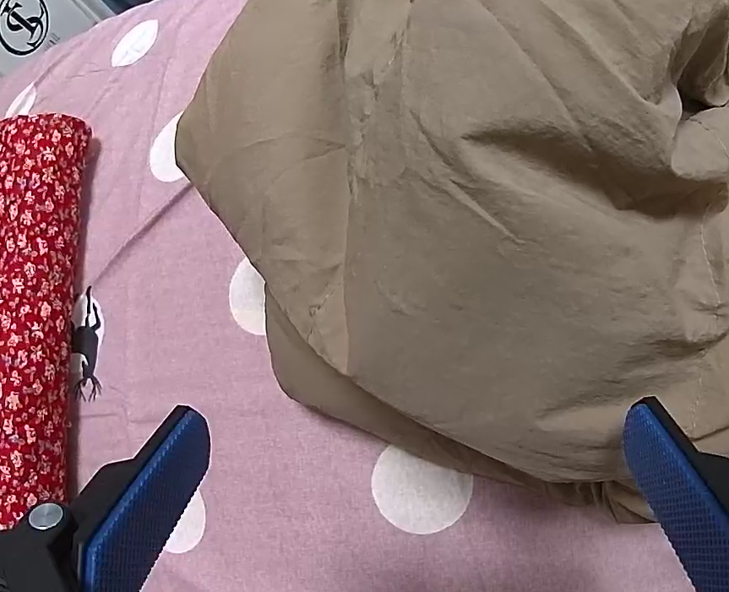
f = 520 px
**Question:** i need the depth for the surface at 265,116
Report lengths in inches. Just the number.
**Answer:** 7.0

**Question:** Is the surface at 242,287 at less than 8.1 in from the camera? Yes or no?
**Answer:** no

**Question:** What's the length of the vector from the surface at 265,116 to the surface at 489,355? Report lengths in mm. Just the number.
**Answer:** 114

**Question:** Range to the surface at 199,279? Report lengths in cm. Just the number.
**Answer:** 40.7

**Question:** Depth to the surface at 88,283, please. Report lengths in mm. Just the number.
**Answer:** 443

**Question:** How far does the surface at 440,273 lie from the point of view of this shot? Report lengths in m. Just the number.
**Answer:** 0.132

